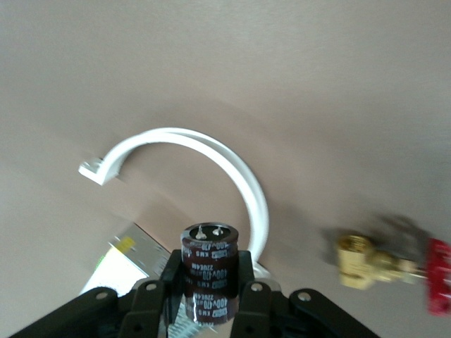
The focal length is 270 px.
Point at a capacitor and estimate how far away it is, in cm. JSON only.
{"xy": [208, 243], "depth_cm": 13.2}
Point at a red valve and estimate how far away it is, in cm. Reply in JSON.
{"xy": [439, 250], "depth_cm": 17.9}
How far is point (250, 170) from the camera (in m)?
0.228
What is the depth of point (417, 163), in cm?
19.2
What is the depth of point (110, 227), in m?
0.299
